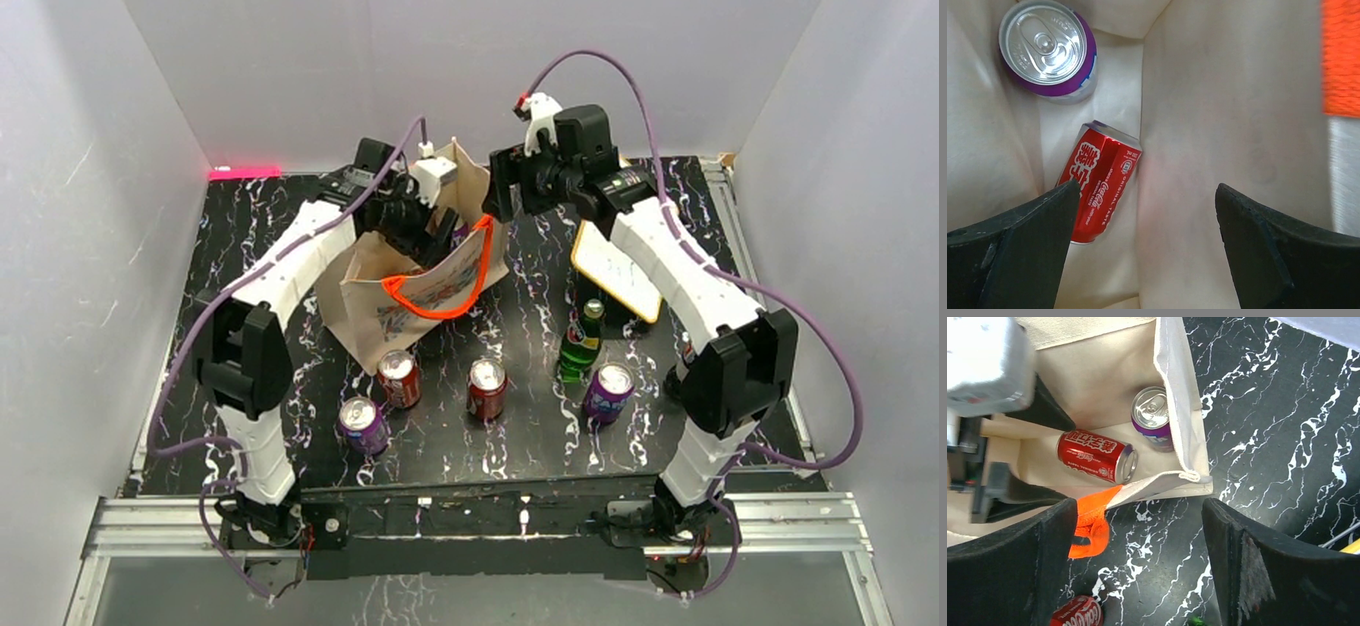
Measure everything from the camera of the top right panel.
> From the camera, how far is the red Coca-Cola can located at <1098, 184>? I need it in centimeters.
22.9
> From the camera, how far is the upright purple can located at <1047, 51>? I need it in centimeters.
16.3
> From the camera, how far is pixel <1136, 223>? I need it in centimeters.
30.6
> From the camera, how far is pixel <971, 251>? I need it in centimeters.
6.0
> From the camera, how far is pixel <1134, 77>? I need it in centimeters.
28.4
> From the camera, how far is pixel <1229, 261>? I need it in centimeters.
12.2
